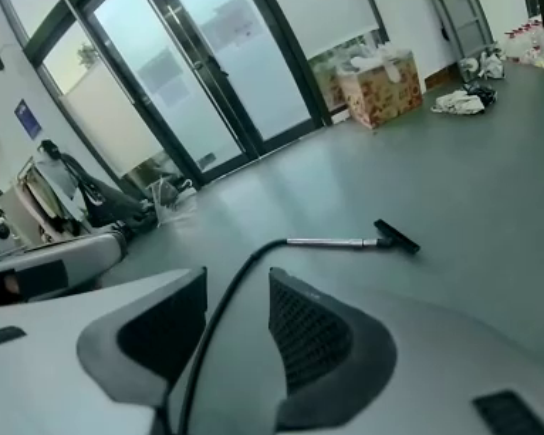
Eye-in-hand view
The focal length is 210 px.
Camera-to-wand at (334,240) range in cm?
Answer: 113
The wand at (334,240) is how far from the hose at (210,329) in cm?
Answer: 77
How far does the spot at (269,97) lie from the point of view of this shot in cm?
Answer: 187
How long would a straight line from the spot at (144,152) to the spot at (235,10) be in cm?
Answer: 178
